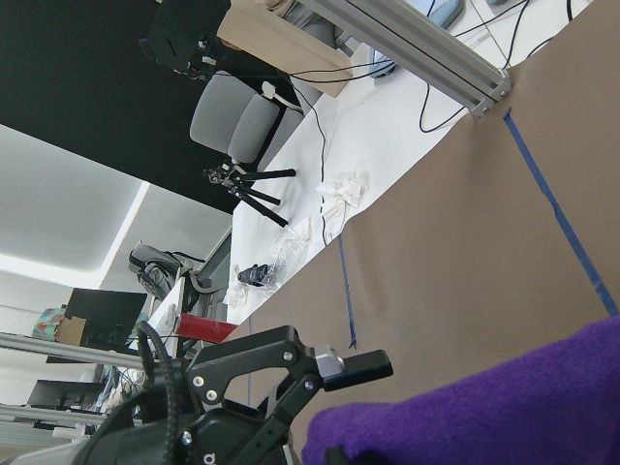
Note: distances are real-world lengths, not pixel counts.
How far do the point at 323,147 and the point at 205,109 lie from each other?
4.863 feet

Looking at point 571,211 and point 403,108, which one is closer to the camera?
point 571,211

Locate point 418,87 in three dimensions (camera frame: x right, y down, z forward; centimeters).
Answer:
(24.7, -33.2, 103.7)

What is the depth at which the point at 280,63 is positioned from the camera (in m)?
1.30

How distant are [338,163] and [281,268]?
34.2cm

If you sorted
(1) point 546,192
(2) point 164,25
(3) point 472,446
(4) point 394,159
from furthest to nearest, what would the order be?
(2) point 164,25
(4) point 394,159
(1) point 546,192
(3) point 472,446

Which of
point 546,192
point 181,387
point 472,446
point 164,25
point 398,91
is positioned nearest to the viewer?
point 472,446

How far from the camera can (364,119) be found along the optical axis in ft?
3.93

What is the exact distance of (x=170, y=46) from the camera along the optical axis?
1.24m

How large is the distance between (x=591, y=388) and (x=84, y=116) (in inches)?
122.08

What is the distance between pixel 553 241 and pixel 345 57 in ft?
3.24

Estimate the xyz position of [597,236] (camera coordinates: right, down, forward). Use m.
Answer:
(0.311, 0.006, 0.486)

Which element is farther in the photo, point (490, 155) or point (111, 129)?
point (111, 129)

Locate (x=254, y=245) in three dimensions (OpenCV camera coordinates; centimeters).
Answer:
(-20.0, 5.1, 157.7)

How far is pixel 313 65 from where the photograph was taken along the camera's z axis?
1306mm

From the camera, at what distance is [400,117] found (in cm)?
105.8

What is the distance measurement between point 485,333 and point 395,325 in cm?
17.0

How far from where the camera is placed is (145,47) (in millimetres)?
1216

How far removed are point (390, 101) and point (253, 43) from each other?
0.43 meters

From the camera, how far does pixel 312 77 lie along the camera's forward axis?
133.4cm

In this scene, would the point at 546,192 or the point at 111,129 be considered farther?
the point at 111,129

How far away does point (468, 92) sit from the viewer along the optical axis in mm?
643

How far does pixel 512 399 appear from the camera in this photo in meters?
0.16
